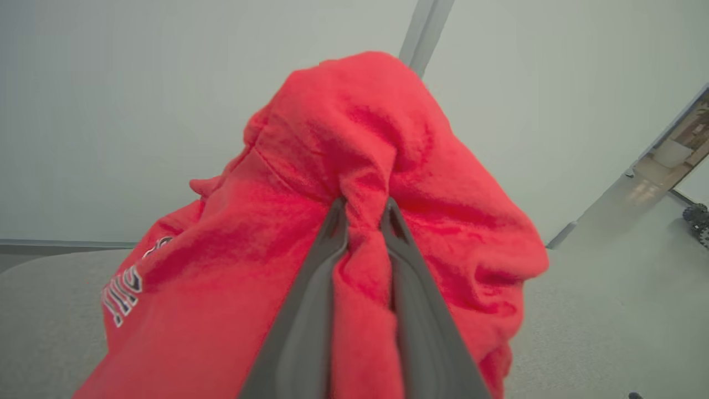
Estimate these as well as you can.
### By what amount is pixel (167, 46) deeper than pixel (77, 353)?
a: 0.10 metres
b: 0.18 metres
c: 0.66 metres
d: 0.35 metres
b

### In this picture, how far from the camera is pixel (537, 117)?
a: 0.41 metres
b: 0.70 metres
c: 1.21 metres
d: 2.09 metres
b

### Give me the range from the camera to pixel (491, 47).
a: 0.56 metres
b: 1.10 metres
a

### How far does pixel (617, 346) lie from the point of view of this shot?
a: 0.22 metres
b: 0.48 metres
b

